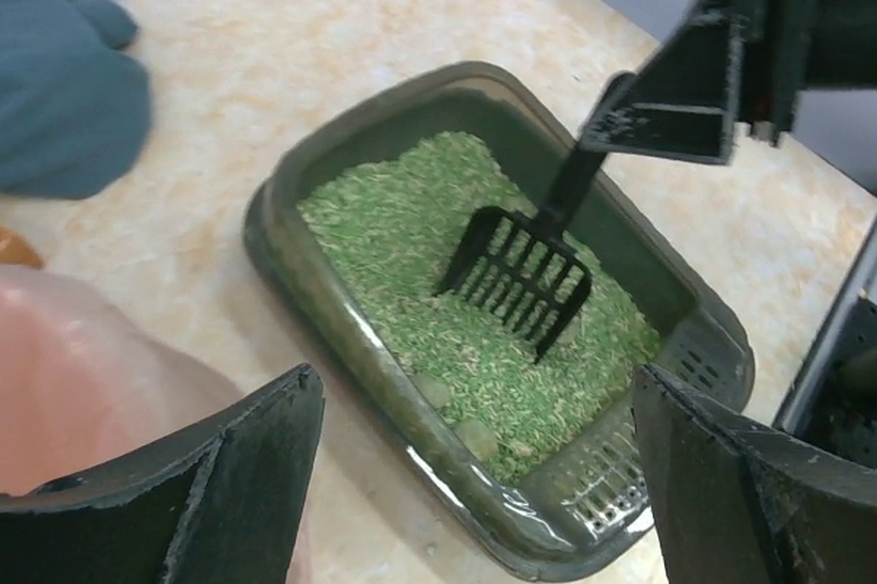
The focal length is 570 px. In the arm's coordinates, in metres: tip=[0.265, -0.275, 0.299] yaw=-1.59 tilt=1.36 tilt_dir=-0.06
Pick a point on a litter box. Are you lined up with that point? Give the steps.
Litter box: pixel (558, 525)
Going straight down, the gripper lands at: (414, 520)
Offset right in the image ≈ 0.081 m
Offset up in the image ≈ -0.010 m
Image right, in the arm's axes = (cos(yaw), sin(yaw)) = (cos(-1.59), sin(-1.59)) = (-0.019, -1.000)
Image up, in the arm's axes = (-sin(yaw), cos(yaw)) = (1.000, -0.019)
Move = offset right × image right + offset up × image up = 0.081 × (-0.019, -1.000) + (-0.010) × (1.000, -0.019) = (-0.012, -0.081) m
Target = tip + move = (0.265, -0.275) + (-0.012, -0.081) = (0.253, -0.356) m
Distance to move = √((-0.012)² + (-0.081)²) = 0.082 m
Lined up (within 0.02 m)? 0.082 ≥ 0.02, so no
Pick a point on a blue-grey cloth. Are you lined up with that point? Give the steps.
Blue-grey cloth: pixel (76, 105)
Going straight down, the gripper lands at: (414, 520)
Offset right in the image ≈ -0.264 m
Offset up in the image ≈ 0.264 m
Image right, in the arm's axes = (cos(yaw), sin(yaw)) = (cos(-1.59), sin(-1.59)) = (-0.019, -1.000)
Image up, in the arm's axes = (-sin(yaw), cos(yaw)) = (1.000, -0.019)
Move = offset right × image right + offset up × image up = -0.264 × (-0.019, -1.000) + 0.264 × (1.000, -0.019) = (0.269, 0.259) m
Target = tip + move = (0.265, -0.275) + (0.269, 0.259) = (0.534, -0.016) m
Distance to move = √(0.269² + 0.259²) = 0.373 m
Lined up (within 0.02 m)? 0.373 ≥ 0.02, so no
